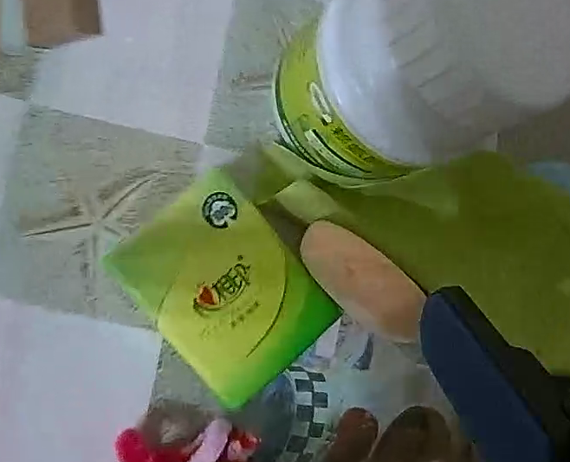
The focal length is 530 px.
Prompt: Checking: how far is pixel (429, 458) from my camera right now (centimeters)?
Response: Approx. 20.5 centimeters.

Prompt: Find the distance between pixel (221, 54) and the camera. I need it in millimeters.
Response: Approx. 181 millimeters.

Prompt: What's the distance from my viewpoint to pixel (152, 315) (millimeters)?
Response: Approx. 152 millimeters.

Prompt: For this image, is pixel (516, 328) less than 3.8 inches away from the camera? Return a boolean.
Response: False

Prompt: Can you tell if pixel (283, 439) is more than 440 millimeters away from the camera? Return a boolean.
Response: False

